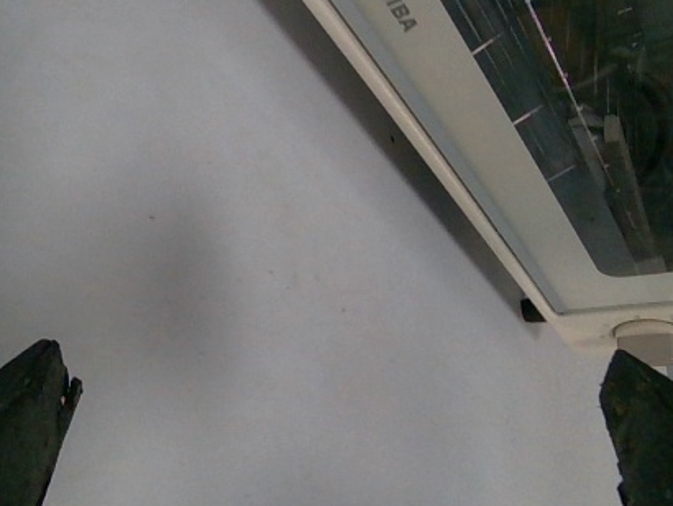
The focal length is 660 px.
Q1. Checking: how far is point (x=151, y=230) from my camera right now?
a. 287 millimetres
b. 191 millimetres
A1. b.

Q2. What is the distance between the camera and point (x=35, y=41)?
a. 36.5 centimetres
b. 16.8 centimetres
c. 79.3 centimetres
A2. b.

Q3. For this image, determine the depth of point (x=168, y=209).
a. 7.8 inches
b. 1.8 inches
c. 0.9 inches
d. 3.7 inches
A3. a.

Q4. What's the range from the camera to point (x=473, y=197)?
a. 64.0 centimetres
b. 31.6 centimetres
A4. b.

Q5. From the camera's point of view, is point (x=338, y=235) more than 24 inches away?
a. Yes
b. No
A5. b.

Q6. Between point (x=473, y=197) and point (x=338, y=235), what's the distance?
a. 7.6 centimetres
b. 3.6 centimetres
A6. a.

